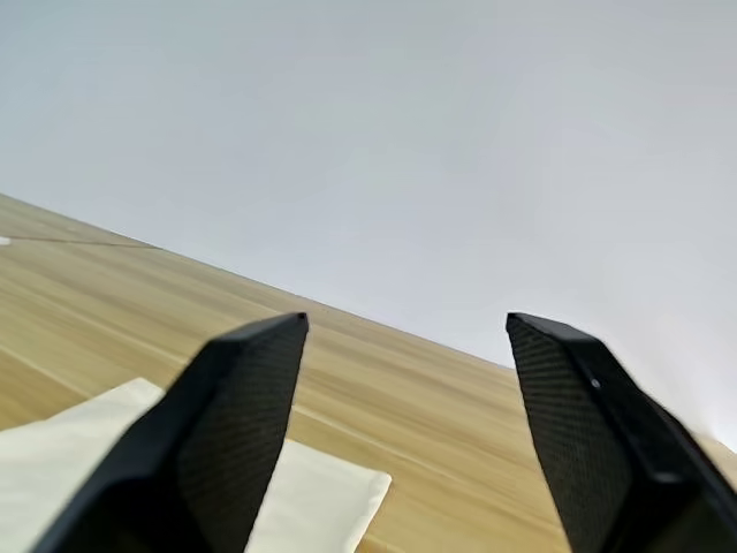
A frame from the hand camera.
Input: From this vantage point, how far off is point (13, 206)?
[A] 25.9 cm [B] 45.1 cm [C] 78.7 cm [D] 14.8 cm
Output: [C]
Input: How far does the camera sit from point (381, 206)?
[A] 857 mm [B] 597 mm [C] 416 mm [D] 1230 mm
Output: [B]
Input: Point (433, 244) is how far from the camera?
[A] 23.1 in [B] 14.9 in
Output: [A]
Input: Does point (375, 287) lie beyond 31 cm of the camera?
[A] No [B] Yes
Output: [B]
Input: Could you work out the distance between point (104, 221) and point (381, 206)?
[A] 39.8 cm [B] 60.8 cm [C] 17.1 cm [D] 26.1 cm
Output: [B]
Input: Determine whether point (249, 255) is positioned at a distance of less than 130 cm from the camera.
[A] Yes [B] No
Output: [A]
